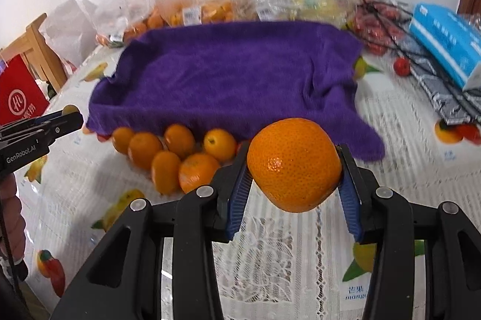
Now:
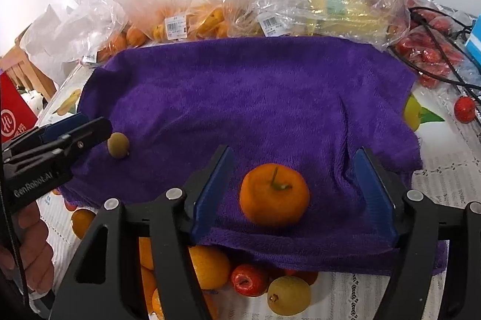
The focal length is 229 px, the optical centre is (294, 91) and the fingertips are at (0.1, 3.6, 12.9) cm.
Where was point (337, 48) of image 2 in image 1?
[310, 28]
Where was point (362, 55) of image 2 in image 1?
[326, 31]
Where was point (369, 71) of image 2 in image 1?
[328, 39]
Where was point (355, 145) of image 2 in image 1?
[318, 81]
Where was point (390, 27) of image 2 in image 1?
[343, 12]
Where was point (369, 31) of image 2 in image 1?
[329, 15]
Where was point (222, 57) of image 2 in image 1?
[229, 35]
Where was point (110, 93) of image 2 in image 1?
[141, 59]
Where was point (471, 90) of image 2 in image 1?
[408, 54]
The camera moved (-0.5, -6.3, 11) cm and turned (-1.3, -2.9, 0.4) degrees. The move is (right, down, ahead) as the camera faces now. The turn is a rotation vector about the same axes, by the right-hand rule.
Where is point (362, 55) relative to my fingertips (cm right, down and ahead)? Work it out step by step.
In image 1: (326, 31)
Lens distortion: too large to triangulate
Estimated depth ~ 22.0 cm
Right of the camera ~ 6.8 cm
Down from the camera ~ -3.6 cm
Offset = (right, down, depth) - fingertips = (6.8, -3.6, 22.0) - (0.1, 3.6, 12.9) = (6.7, -7.2, 9.1) cm
Would the fingertips close on that exact spot? no
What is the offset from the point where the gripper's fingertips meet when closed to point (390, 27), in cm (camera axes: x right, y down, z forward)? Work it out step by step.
In image 1: (343, 12)
Lens distortion: too large to triangulate
Estimated depth ~ 21.1 cm
Right of the camera ~ 9.6 cm
Down from the camera ~ -6.4 cm
Offset = (right, down, depth) - fingertips = (9.6, -6.4, 21.1) - (0.1, 3.6, 12.9) = (9.5, -10.0, 8.2) cm
Would the fingertips close on that exact spot? no
